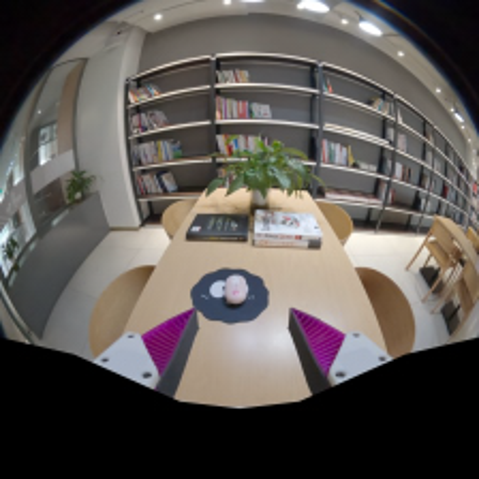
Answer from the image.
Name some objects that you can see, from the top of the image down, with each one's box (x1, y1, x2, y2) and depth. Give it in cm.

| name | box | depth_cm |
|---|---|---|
| white book | [259, 105, 272, 120] | 168.1 |
| white book | [160, 171, 177, 192] | 215.6 |
| wooden table | [126, 188, 385, 406] | 34.5 |
| wooden chair | [163, 199, 197, 237] | 107.3 |
| wooden chair | [316, 201, 353, 246] | 100.9 |
| white book | [254, 210, 323, 240] | 72.6 |
| black book | [186, 214, 248, 242] | 76.6 |
| wooden chair | [90, 265, 154, 357] | 51.0 |
| pink round toy | [225, 276, 248, 304] | 47.3 |

